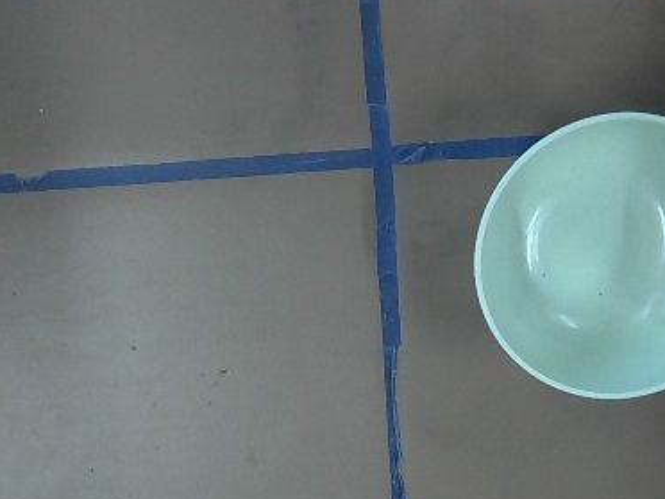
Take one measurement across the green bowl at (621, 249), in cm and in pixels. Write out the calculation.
Physical size ≈ 13.5 cm
Edge pixels: (618, 113), (618, 397)
Apparent size = 397 - 113 = 284 px
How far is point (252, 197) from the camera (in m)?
0.439
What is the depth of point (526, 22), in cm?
42.3
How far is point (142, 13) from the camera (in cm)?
42.1
